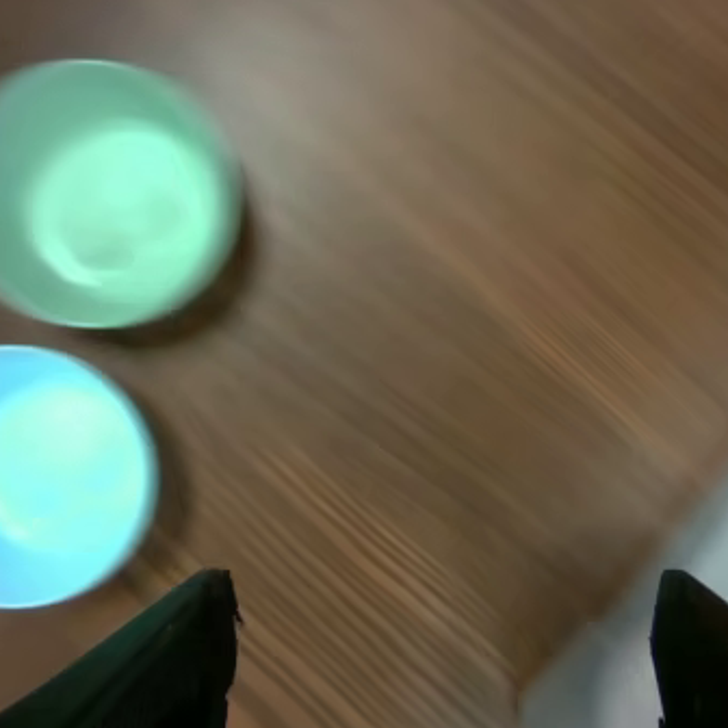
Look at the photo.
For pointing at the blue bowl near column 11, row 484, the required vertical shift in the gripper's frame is down.
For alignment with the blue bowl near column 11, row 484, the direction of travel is left.
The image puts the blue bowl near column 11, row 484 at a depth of 13.9 inches.
